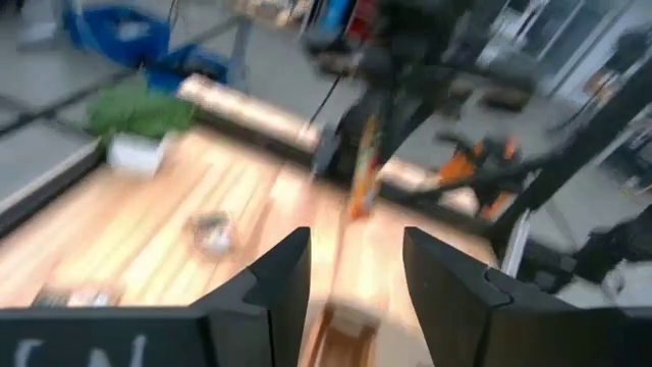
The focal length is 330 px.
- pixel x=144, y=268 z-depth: 40.3 centimetres.
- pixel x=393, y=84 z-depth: 25.6 centimetres.
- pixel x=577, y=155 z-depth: 56.6 centimetres.
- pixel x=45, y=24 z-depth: 223.9 centimetres.
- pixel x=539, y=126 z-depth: 434.1 centimetres.
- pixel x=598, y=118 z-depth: 53.2 centimetres.
